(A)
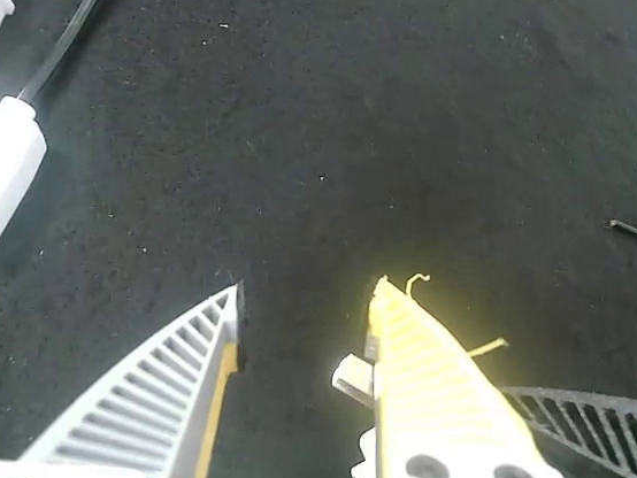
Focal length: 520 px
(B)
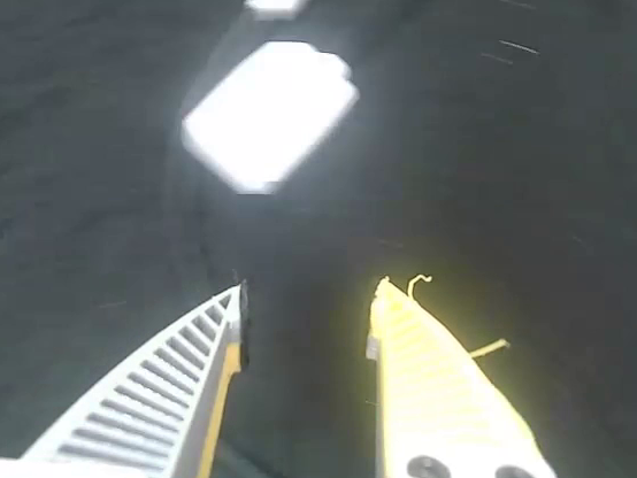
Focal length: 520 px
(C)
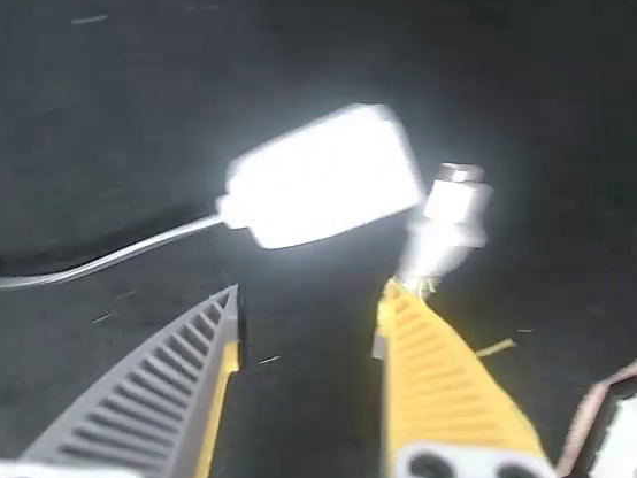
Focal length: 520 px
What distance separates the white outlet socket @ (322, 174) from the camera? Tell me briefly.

It's roughly 15.9 cm from the lens.

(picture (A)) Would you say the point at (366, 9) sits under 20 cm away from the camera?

no

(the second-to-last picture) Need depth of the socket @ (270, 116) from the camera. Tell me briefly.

Around 17.3 cm.

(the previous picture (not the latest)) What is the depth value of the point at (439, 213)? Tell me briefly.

That's 20.3 cm.

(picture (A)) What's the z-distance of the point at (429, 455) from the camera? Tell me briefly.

8.0 cm.

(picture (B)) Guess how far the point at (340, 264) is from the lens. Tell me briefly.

19.0 cm.

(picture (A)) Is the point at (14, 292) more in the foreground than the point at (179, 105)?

yes

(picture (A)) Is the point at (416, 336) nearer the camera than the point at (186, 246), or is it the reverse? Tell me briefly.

That's the point at (416, 336).

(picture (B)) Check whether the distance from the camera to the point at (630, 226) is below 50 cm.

yes

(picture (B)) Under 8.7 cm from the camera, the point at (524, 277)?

no

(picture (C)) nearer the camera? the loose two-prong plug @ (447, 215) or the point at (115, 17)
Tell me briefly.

I'd say the point at (115, 17).

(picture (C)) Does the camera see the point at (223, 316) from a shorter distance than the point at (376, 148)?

yes

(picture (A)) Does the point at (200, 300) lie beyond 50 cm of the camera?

no

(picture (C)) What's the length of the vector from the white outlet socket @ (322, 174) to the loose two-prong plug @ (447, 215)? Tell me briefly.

It's about 5.1 cm.

